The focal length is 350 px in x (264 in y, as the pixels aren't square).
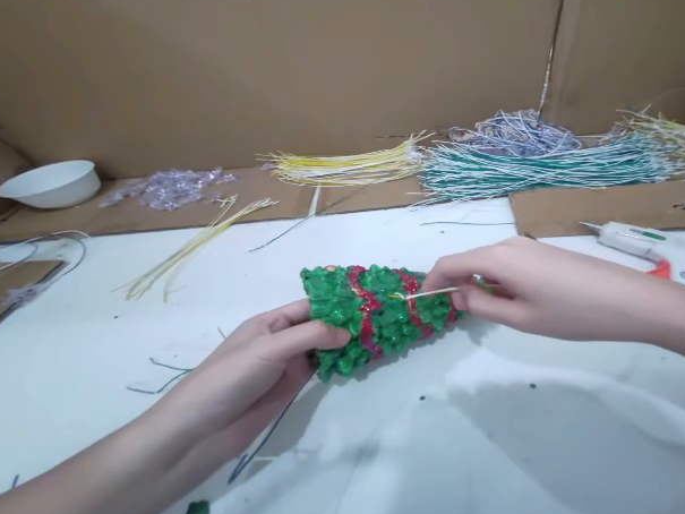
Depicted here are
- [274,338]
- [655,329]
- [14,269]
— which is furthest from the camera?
[14,269]

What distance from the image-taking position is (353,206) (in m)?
0.458

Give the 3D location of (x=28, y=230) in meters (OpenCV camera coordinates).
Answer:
(-0.410, -0.054, 0.566)

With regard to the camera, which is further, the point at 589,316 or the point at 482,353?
the point at 482,353

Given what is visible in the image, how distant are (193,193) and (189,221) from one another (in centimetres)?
7.7

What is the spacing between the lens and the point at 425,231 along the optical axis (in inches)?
15.77

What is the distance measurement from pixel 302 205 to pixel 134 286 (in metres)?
0.210

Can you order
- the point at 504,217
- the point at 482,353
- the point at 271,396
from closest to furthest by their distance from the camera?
the point at 271,396 < the point at 482,353 < the point at 504,217

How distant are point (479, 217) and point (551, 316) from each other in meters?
0.268

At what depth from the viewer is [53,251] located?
0.512m

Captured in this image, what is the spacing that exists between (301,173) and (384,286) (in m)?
0.351

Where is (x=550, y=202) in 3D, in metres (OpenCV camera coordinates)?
(0.237, -0.080, 0.364)

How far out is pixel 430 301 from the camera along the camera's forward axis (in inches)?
10.27

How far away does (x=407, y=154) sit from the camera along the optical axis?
50.1 centimetres

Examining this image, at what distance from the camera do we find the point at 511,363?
270mm

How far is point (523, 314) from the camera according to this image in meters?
0.166

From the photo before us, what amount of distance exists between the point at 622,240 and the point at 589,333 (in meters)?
0.224

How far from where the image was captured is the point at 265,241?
0.447 meters

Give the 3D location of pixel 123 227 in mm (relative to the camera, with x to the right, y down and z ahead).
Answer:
(-277, -57, 523)

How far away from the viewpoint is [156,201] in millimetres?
547

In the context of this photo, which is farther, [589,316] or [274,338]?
[274,338]

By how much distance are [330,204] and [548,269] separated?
1.153 ft

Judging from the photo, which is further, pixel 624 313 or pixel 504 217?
pixel 504 217
